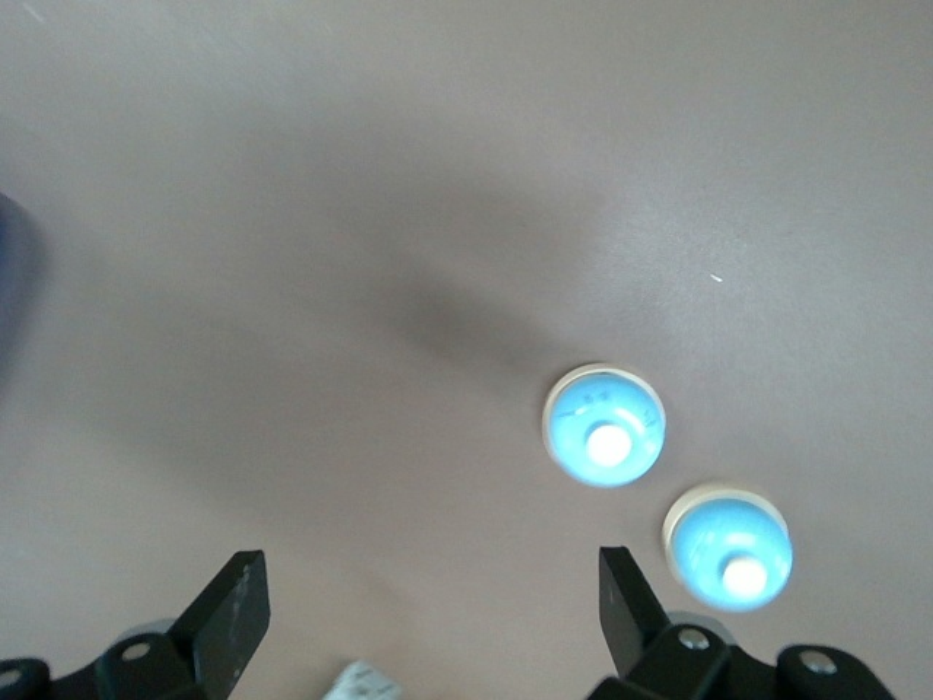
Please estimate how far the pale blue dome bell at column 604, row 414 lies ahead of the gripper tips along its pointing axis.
About 0.112 meters, forward only.
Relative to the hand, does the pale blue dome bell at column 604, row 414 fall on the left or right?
Confirmed: right.
